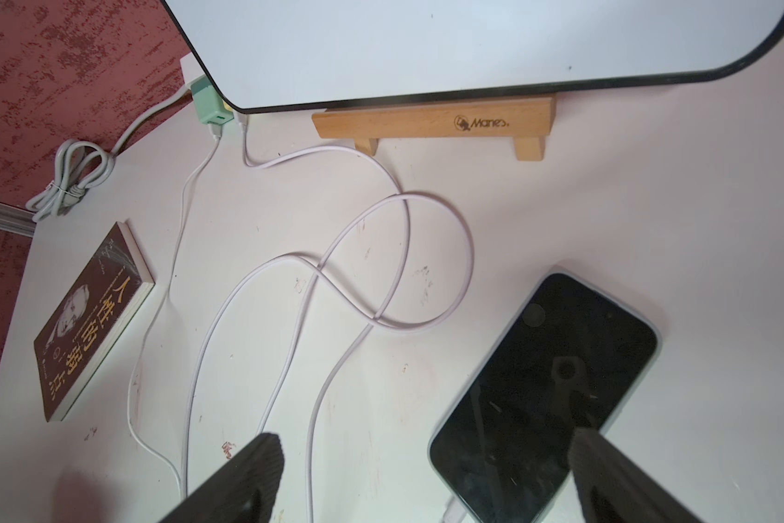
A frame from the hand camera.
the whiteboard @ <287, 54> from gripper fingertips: 29 centimeters
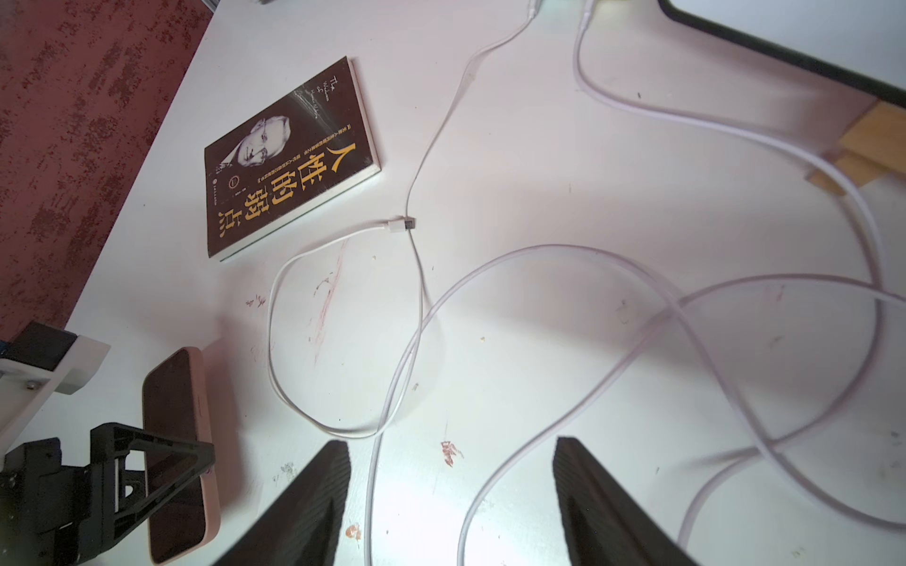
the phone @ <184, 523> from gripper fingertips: 28 centimeters
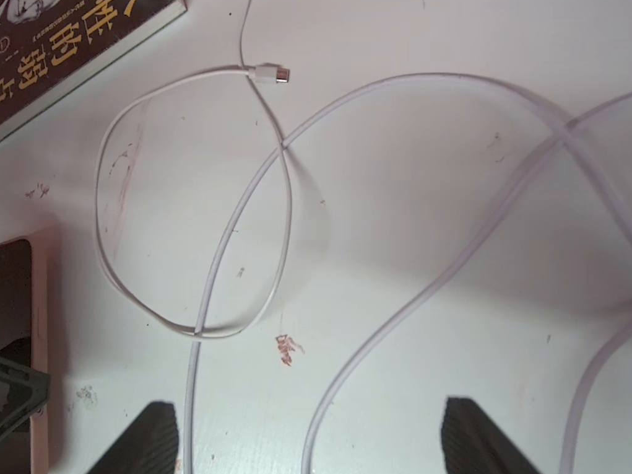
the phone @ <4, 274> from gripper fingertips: 28 centimeters
